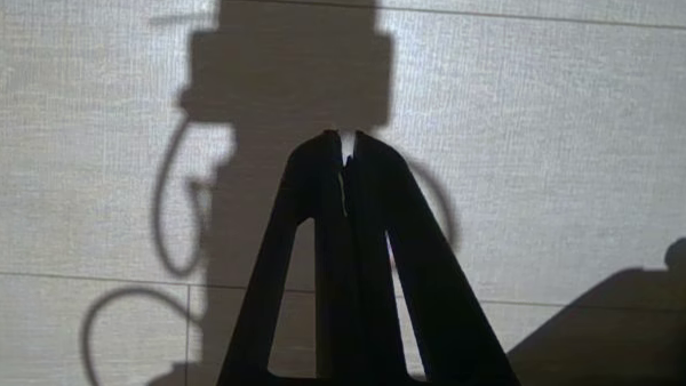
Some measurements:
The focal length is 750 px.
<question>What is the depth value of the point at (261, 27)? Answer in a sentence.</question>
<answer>It's 483 millimeters away.</answer>
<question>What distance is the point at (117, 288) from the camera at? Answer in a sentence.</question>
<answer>I'd estimate 515 millimeters.</answer>
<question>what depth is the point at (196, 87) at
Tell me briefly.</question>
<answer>Maybe 488 millimeters.</answer>
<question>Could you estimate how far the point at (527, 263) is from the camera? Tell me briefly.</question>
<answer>Roughly 535 millimeters.</answer>
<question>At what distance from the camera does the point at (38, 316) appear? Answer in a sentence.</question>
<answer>It's 516 millimeters away.</answer>
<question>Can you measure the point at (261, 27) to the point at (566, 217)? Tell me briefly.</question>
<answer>246 millimeters or so.</answer>
